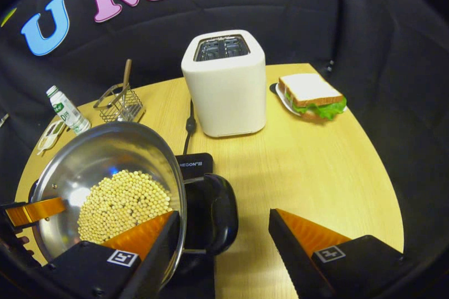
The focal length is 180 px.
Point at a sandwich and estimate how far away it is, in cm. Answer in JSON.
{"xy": [313, 94], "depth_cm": 31.4}
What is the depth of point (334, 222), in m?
0.195
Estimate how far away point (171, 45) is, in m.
0.574
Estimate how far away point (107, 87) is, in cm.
65.8
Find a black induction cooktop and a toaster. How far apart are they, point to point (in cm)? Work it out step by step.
Black induction cooktop: pixel (193, 166), depth ≈ 24.6 cm
Toaster: pixel (227, 85), depth ≈ 23.9 cm
Gap in the image plane ≈ 13.6 cm
Depth gap = 24.6 - 23.9 = 0.7 cm
Straight-line distance = sqrt(gap in the image plane^2 + depth gap^2) = sqrt(13.6^2 + 0.7^2) = 13.6 cm
